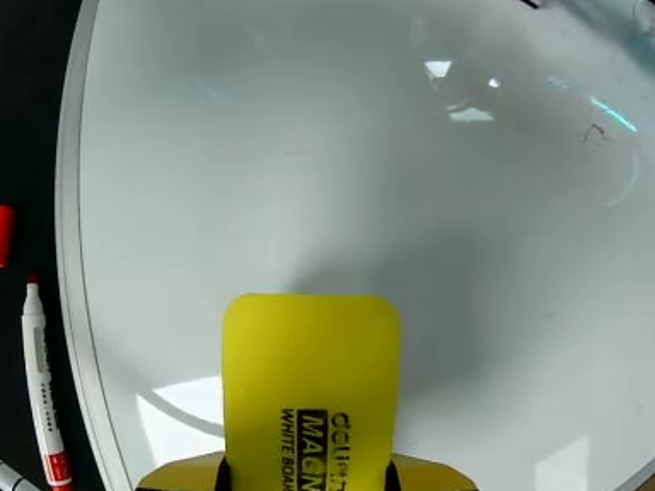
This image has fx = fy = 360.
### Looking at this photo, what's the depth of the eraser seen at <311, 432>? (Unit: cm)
Somewhere near 8.5 cm.

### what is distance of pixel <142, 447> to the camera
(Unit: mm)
Approximately 141 mm.

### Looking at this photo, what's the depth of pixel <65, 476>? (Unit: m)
Its depth is about 0.129 m.

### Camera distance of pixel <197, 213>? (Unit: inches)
I'd say 6.6 in.

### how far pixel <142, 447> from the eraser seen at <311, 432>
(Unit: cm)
Estimated: 11.6 cm.

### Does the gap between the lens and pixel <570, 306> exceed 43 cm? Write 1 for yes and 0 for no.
0

